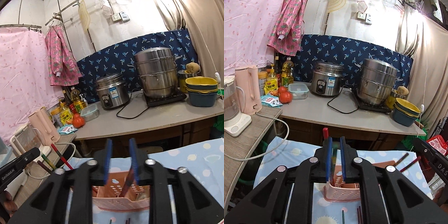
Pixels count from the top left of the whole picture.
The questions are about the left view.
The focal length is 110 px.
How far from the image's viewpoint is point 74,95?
923mm

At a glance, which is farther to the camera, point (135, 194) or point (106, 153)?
point (135, 194)

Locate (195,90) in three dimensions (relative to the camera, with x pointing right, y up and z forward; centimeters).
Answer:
(44.4, 12.4, 43.8)

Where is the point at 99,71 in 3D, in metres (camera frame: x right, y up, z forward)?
(-0.127, 0.407, 1.024)

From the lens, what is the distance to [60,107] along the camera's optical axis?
870mm

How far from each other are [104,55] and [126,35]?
0.327 m

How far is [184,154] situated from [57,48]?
4.080ft

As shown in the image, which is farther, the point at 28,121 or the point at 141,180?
the point at 28,121

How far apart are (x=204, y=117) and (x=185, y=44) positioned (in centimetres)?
69.4

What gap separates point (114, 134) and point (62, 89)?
82.4 cm

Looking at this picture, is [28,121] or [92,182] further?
[28,121]

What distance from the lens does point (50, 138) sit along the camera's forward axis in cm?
59.4

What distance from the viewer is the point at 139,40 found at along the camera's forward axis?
2.586 ft

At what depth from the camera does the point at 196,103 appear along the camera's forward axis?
0.482 m

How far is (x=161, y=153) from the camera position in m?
0.362

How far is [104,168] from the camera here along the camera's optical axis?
0.071 m

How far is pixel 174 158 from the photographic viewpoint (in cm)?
31.4

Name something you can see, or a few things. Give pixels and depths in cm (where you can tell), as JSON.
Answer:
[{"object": "pink perforated basket", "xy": [119, 203], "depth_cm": 17.3}, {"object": "dark red chopstick", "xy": [127, 183]}]
